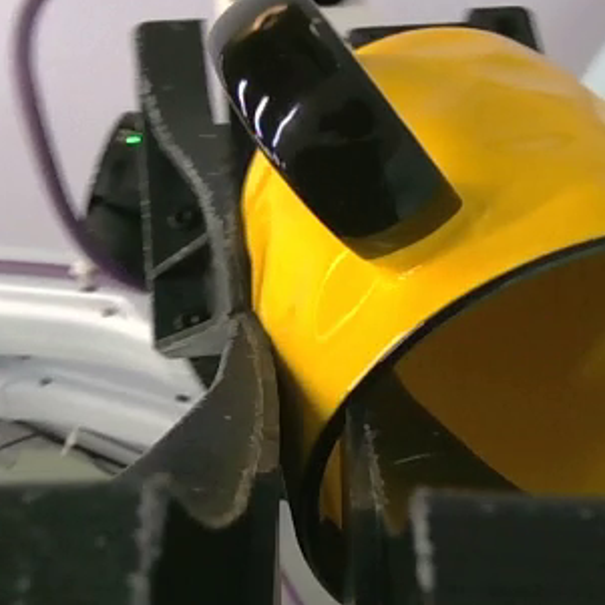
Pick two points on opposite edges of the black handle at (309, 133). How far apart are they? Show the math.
Physical size ≈ 1.7 cm
Edge pixels: (271, 162), (374, 85)
Size in the image = sqrt((374 - 271)^2 + (162 - 85)^2) = 129 px
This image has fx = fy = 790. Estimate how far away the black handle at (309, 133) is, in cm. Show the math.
Depth = focal length * physical size / size in the image = 790 * 1.7 / 129 = 10.4 cm
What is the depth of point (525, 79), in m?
0.140
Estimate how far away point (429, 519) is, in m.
0.039
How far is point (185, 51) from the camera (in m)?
0.230
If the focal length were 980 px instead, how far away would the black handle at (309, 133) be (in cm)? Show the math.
Depth = focal length * physical size / size in the image = 980 * 1.7 / 129 = 12.9 cm
